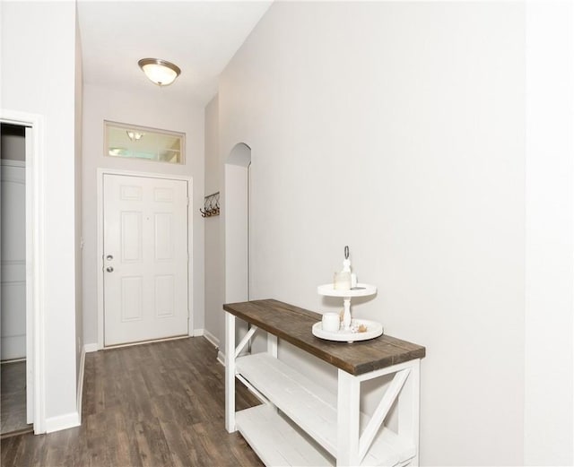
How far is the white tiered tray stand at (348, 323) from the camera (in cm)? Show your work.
Opposite edges: (311, 329), (383, 329)
True size ≈ 30.8 cm
Apparent size = 383 - 311 = 72 px
Focal length ≈ 350 px
Depth = focal length · true size / apparent size = 350 · 30.8 / 72 = 149.7 cm
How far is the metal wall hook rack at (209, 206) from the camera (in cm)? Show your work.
Opposite edges: (210, 194), (210, 217)
True size ≈ 28.0 cm
Apparent size = 217 - 194 = 23 px
Depth = focal length · true size / apparent size = 350 · 28.0 / 23 = 426.1 cm
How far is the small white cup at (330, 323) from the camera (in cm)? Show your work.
Opposite edges: (330, 312), (330, 331)
True size ≈ 8.5 cm
Apparent size = 331 - 312 = 19 px
Depth = focal length · true size / apparent size = 350 · 8.5 / 19 = 156.6 cm
